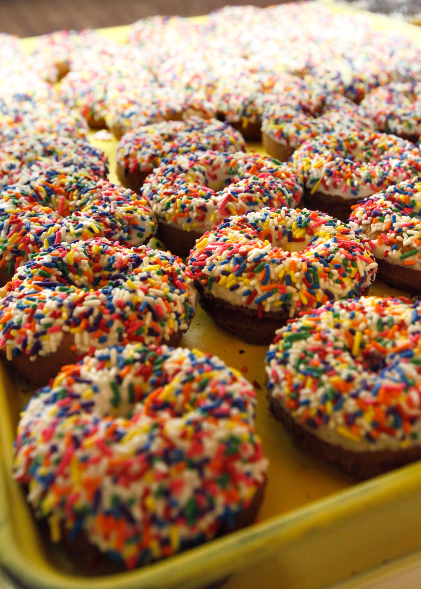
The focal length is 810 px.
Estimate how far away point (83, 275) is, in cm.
36.8
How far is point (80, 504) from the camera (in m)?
0.266
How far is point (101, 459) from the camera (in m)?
0.270
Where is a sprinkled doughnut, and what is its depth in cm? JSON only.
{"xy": [141, 452], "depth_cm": 27.2}
